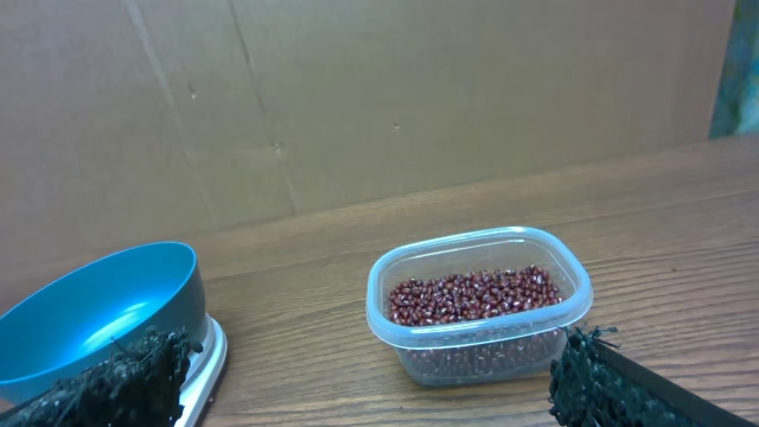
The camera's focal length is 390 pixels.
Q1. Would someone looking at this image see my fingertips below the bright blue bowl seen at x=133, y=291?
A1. Yep.

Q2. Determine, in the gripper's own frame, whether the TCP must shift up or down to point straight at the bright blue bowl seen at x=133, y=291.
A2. Down.

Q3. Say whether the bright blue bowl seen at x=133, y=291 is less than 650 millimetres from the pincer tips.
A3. Yep.

